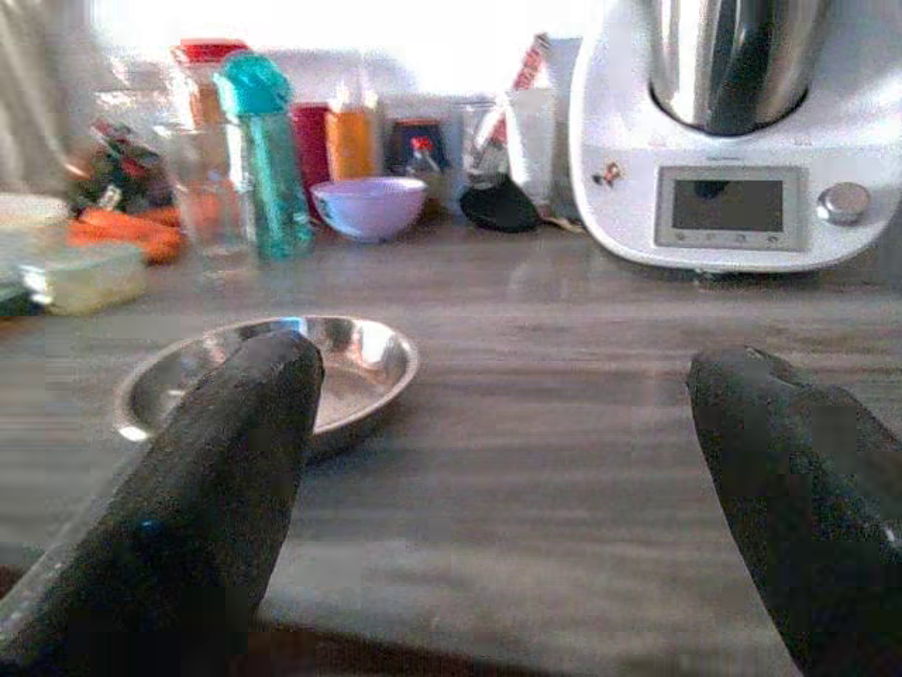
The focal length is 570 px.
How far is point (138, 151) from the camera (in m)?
0.80
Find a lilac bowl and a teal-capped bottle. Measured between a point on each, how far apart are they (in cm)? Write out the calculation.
Lilac bowl: at (358, 215), depth ≈ 61.4 cm
Teal-capped bottle: at (255, 90), depth ≈ 57.3 cm
Gap across the image ≈ 15.3 cm
Depth gap = 61.4 − 57.3 = 4.1 cm
Distance = √(gap across the image² + depth gap²) = √(15.3² + 4.1²) = 15.8 cm
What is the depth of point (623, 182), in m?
0.51
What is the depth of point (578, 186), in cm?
52.3
